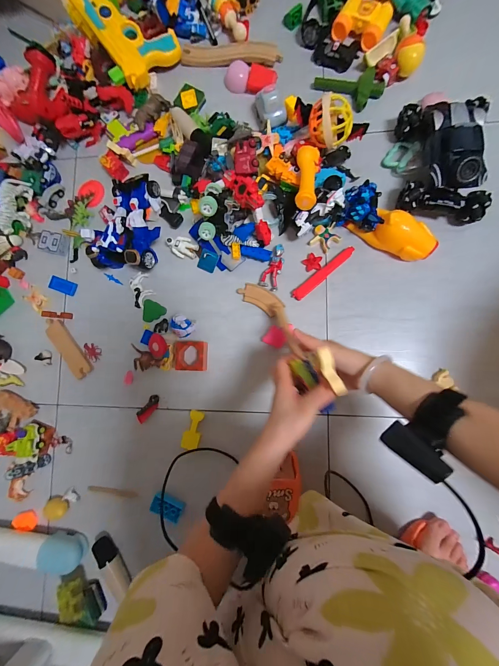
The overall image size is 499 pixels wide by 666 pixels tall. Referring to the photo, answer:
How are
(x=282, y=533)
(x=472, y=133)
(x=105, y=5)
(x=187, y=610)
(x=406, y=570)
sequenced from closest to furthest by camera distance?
1. (x=406, y=570)
2. (x=187, y=610)
3. (x=282, y=533)
4. (x=472, y=133)
5. (x=105, y=5)

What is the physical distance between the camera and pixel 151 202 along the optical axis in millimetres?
551

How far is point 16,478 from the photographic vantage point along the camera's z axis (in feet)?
1.873

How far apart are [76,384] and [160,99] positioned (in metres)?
0.684

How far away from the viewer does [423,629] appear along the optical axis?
5.88 inches

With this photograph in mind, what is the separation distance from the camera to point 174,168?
580mm

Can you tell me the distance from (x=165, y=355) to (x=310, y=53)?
0.756 m

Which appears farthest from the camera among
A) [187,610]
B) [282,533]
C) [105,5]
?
[105,5]

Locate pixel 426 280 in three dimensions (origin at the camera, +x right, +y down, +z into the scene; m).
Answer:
(0.350, -0.103, 0.511)

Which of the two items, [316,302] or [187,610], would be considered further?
[316,302]

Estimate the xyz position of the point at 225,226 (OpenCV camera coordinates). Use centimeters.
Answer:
(-4.7, -21.2, 51.5)

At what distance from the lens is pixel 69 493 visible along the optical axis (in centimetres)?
56.0

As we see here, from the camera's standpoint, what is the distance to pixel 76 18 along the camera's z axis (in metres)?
0.618

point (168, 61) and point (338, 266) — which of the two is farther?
point (168, 61)

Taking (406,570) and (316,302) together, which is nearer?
(406,570)

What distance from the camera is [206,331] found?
0.563 meters

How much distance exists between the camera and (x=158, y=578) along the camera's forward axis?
0.818 ft

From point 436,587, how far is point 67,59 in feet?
3.762

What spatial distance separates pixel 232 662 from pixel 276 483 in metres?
0.276

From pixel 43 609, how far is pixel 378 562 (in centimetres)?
79.7

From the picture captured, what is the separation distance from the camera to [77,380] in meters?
0.586

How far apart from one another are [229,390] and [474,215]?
1.890 feet

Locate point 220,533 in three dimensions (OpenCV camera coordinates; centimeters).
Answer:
(-3.4, 23.9, 31.0)
